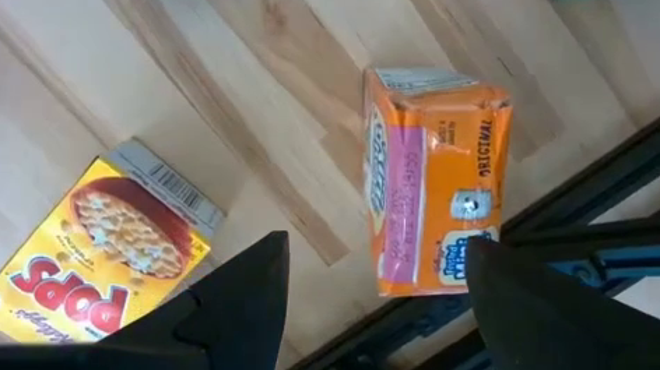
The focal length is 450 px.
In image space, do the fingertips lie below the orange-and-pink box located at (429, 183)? Yes
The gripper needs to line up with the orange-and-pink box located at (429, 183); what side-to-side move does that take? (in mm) Right: 19mm
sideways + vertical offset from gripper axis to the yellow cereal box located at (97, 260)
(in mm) Left: 135mm, down: 67mm
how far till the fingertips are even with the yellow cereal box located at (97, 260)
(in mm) Around 107mm
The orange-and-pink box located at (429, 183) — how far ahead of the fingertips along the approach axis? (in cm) Around 3.6cm
